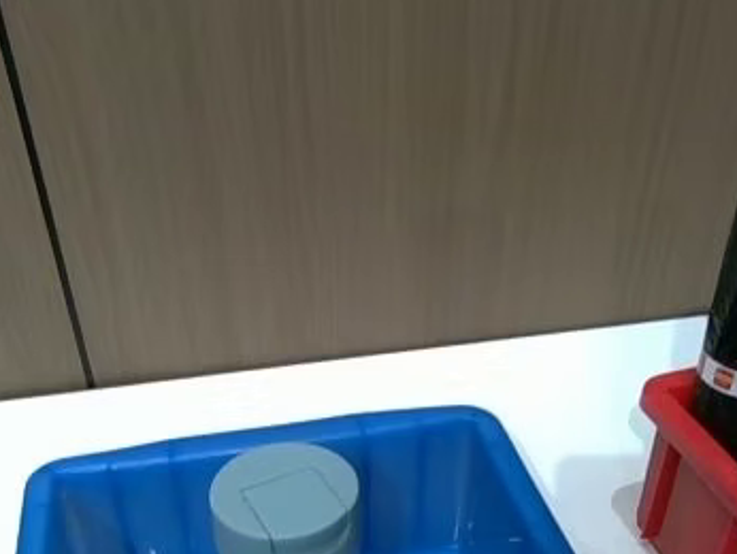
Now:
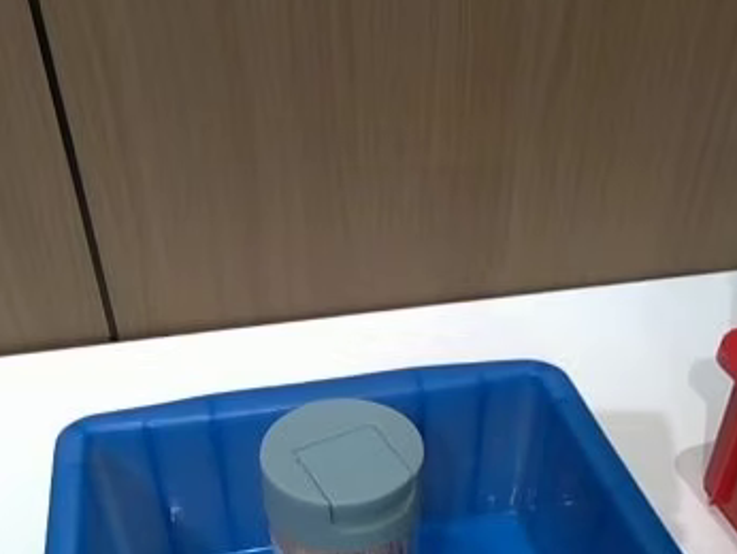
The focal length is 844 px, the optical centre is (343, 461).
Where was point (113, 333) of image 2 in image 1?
[90, 380]
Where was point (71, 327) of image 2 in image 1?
[49, 374]
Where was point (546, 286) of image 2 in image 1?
[499, 334]
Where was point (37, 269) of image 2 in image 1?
[17, 321]
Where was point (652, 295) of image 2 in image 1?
[599, 341]
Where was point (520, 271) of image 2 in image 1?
[474, 320]
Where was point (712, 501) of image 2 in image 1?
[643, 535]
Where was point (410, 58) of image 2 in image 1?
[363, 127]
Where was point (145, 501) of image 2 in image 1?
[111, 538]
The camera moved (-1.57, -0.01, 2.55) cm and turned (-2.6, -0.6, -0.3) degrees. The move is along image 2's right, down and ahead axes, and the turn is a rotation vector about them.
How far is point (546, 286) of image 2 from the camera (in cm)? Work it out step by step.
Match in image 1: (499, 334)
Lens distortion: small
With the camera's turn undone = (499, 334) rotated by (2.6, 0.6, 0.3) degrees = (510, 295)
Parallax in x = 510 - 546 = -36 px
Pixels from centre = 510 - 343 = 167 px
Depth = (focal length * move right - pixels from centre * move ahead) / parallax = (844 * (-1.57) - 167 * 2.55) / (-36) = (-1325.08 - 425.85) / (-36) = -1750.93 / (-36) = 48.6 cm
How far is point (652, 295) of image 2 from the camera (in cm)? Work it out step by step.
Match in image 1: (599, 341)
Lens distortion: small
With the camera's turn undone = (599, 341) rotated by (2.6, 0.6, 0.3) degrees = (611, 303)
Parallax in x = 611 - 652 = -41 px
Pixels from centre = 611 - 343 = 268 px
Depth = (focal length * move right - pixels from centre * move ahead) / parallax = (844 * (-1.57) - 268 * 2.55) / (-41) = (-1325.08 - 683.4) / (-41) = -2008.48 / (-41) = 49.0 cm
